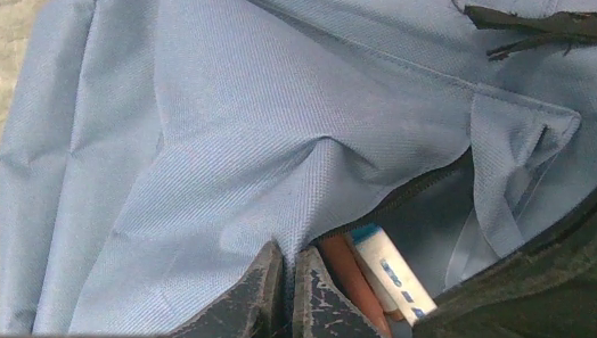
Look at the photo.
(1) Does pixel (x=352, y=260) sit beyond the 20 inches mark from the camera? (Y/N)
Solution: N
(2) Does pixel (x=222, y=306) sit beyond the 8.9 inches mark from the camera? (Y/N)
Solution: N
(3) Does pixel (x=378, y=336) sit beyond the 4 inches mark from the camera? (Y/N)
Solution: N
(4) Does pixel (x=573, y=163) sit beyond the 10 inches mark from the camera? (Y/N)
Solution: N
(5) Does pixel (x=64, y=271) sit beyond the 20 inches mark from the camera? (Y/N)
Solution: N
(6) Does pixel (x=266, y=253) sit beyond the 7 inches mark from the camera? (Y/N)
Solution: N
